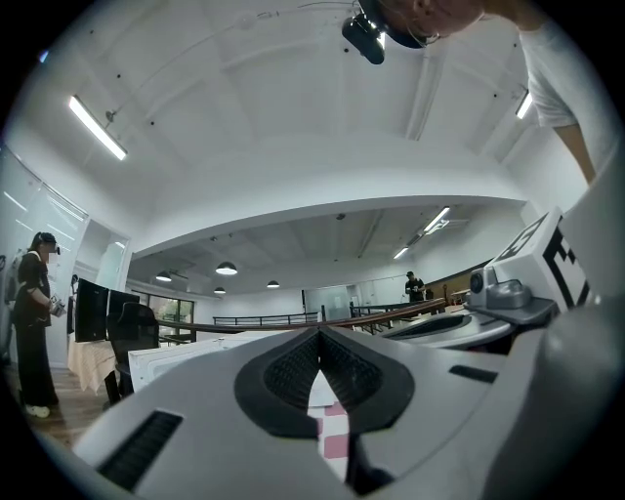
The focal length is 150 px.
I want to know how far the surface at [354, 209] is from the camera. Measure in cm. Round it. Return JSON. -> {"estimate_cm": 161}
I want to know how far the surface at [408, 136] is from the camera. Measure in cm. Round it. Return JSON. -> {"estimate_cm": 178}
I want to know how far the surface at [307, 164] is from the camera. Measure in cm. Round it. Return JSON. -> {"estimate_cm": 178}
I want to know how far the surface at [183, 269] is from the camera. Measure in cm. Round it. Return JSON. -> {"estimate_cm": 447}
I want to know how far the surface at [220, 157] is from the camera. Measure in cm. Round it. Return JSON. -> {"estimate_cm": 221}
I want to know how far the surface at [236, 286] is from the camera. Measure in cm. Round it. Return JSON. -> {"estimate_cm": 583}
